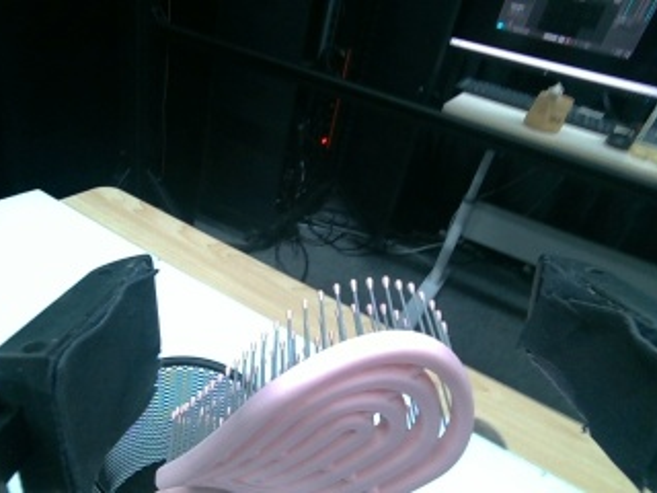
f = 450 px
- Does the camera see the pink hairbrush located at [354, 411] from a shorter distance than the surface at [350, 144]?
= Yes
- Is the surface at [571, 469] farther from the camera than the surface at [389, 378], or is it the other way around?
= surface at [571, 469]
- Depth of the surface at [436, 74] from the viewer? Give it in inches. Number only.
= 55.8
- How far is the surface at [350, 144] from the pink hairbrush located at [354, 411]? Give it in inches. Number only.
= 73.9
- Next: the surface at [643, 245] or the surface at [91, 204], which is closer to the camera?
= surface at [91, 204]
